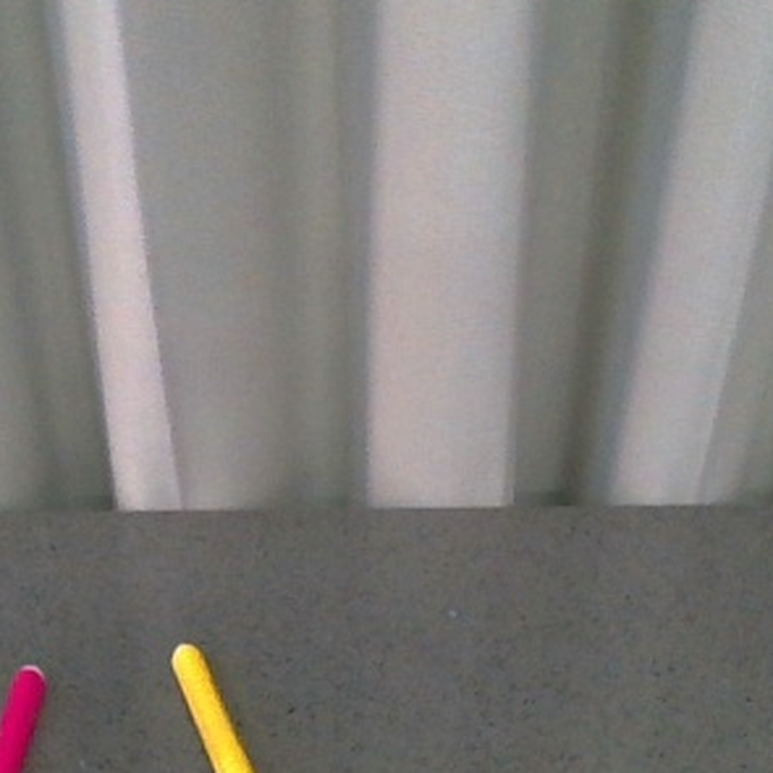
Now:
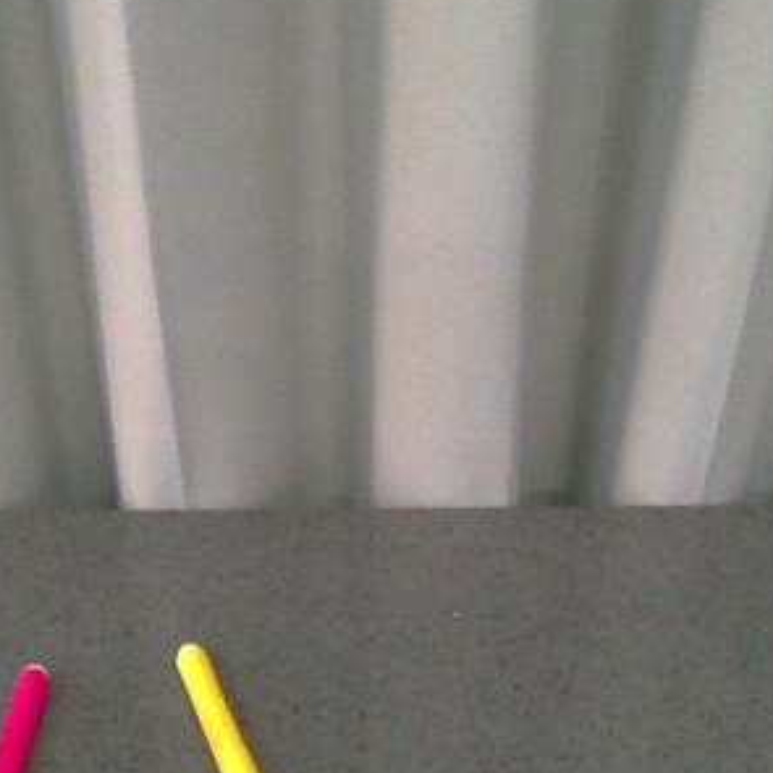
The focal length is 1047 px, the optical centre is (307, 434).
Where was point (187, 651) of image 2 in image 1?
[182, 651]
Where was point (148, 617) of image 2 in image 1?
[143, 617]
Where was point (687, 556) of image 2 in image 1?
[683, 555]
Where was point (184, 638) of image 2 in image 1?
[179, 638]
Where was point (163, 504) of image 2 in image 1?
[158, 505]
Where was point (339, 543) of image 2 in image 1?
[335, 543]
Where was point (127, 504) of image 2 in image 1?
[122, 505]
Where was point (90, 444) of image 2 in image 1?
[86, 445]
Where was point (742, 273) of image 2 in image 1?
[737, 272]
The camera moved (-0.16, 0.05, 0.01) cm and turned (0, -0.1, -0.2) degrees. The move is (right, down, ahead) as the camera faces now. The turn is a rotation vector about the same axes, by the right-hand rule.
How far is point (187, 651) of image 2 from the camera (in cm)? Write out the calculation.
In image 1: (182, 651)
Lens distortion: small
Without the rotation = (182, 651) rotated by (0, 0.1, 0.2) degrees = (183, 651)
Disparity in x = 183 − 187 = -4 px, too small to triangulate
Depth by eye ≈ 51.9 cm
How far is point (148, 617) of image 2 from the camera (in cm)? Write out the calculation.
In image 1: (143, 617)
Lens distortion: small
Without the rotation = (143, 617) rotated by (0, 0.1, 0.2) degrees = (144, 616)
Disparity in x = 144 − 148 = -4 px, too small to triangulate
Depth by eye ≈ 56.5 cm
